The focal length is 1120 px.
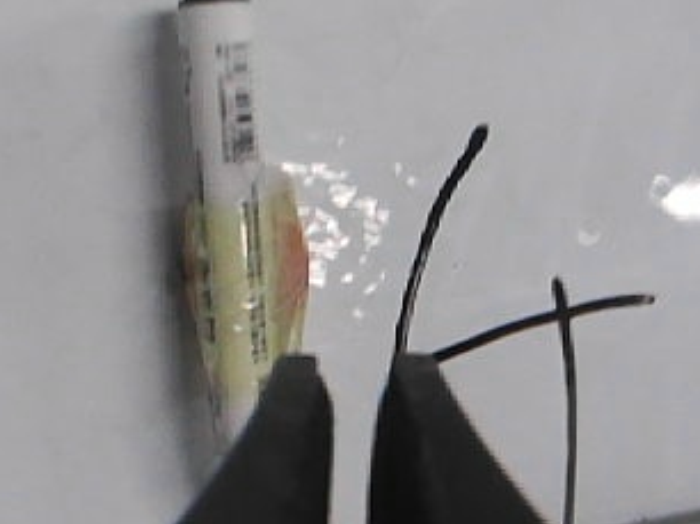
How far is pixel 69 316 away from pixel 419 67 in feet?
0.339

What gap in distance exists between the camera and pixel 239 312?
9.90 inches

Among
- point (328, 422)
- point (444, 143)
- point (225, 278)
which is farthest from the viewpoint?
point (444, 143)

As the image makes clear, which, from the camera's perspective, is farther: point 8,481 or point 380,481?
point 8,481

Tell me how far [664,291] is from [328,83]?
118 mm

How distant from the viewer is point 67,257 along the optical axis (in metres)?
0.257

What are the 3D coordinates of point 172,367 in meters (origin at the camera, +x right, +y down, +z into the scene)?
(-0.042, 0.024, 0.272)

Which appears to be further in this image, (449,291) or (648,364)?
(648,364)

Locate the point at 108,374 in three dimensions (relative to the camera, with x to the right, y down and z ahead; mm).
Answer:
(-56, 25, 266)

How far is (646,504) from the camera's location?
33.0 cm

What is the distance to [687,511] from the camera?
336 millimetres

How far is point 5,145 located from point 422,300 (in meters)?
0.111

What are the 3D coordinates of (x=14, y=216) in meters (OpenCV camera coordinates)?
(-0.074, -0.010, 0.251)

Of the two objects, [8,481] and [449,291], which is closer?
[8,481]

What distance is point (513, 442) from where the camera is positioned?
12.24 inches

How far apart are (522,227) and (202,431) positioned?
0.320ft

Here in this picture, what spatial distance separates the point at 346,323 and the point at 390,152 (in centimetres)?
4.4

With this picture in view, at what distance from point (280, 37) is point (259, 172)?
1.39 inches

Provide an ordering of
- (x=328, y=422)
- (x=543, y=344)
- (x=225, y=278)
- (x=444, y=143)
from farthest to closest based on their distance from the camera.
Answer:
1. (x=543, y=344)
2. (x=444, y=143)
3. (x=225, y=278)
4. (x=328, y=422)

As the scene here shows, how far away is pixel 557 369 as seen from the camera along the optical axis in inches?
12.30

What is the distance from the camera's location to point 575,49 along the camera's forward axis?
297mm

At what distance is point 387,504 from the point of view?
0.100m

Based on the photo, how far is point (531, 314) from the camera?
30.7 centimetres
